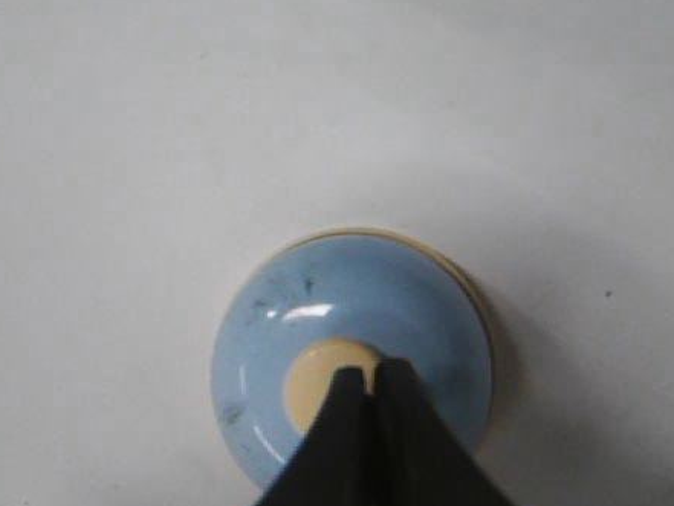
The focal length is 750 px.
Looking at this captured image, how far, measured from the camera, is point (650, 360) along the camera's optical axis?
6.87 inches

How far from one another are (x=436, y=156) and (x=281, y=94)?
1.62 inches

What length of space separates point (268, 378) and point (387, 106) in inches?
2.94

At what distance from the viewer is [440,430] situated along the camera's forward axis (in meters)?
0.092

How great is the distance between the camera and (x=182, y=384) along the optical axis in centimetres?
18.5

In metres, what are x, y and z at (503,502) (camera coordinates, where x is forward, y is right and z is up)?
(0.077, 0.017, -0.025)

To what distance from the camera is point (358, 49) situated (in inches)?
7.21

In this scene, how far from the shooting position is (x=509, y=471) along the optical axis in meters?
0.177

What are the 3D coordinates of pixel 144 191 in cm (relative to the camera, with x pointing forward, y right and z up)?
(18.8, -4.7, 1.5)

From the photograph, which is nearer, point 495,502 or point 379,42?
point 495,502

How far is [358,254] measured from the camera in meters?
0.149

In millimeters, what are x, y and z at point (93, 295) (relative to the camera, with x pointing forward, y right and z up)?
(188, -59, -10)

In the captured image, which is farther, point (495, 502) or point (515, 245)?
point (515, 245)

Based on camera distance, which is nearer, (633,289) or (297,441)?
(297,441)

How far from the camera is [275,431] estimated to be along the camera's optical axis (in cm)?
14.6

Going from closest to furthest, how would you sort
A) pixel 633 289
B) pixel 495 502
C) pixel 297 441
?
pixel 495 502
pixel 297 441
pixel 633 289

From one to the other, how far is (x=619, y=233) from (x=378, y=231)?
57mm

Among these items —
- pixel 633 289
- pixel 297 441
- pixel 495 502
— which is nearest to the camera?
pixel 495 502

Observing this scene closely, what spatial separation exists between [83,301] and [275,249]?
0.049 metres

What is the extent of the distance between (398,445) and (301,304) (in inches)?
2.33

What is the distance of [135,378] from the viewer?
0.186 metres

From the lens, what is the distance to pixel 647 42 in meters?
0.176

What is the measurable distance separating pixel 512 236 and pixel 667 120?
0.046 metres
